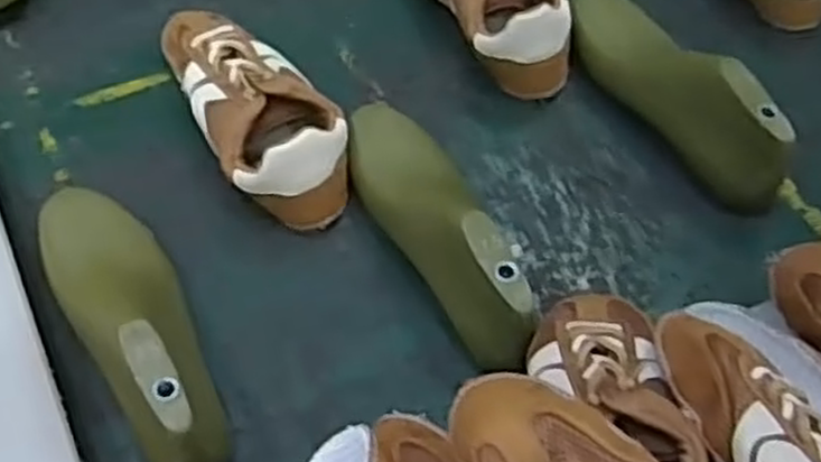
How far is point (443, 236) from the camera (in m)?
0.62
